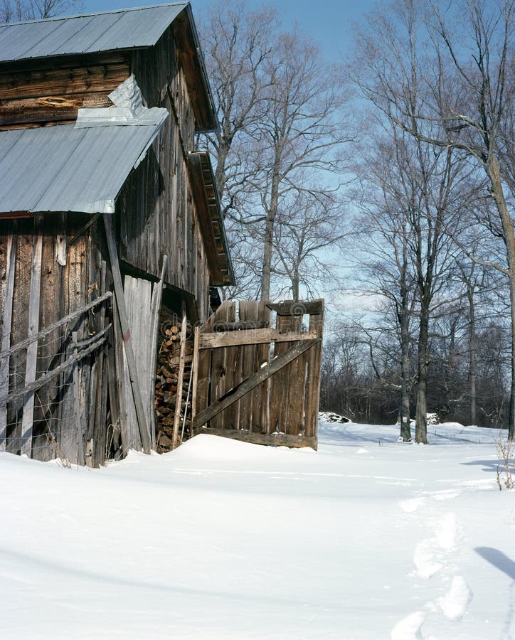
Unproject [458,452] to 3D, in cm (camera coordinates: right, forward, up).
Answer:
(351, 1104, -232)

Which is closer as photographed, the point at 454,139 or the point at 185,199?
the point at 185,199

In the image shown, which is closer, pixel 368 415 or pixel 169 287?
pixel 169 287

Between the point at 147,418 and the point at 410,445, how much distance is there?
8.56 metres

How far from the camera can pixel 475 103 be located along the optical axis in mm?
16891

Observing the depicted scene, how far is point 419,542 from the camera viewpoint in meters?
4.52

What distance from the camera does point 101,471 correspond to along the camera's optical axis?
21.0 feet

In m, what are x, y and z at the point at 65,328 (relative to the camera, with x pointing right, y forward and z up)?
(-2.12, 6.95, -0.10)

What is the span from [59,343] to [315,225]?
1734 centimetres

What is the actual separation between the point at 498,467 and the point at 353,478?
6.67ft

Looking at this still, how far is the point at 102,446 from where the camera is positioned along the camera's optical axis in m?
7.38

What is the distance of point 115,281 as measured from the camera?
298 inches

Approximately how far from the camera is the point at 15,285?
7168 mm

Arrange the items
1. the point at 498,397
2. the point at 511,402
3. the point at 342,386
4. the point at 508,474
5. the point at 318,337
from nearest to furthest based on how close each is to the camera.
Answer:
the point at 508,474, the point at 318,337, the point at 511,402, the point at 498,397, the point at 342,386

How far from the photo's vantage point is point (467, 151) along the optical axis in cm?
1698

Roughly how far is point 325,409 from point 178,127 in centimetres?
3541

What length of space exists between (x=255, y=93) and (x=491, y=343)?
12.3 m

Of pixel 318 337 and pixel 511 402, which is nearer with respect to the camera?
pixel 318 337

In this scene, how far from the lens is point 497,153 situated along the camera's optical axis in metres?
17.2

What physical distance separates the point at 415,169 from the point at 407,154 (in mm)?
585

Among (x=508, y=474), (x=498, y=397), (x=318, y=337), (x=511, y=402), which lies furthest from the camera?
(x=498, y=397)

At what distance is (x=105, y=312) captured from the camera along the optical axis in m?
7.55

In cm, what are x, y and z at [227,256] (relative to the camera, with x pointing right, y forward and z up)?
(-54, 1162, 117)
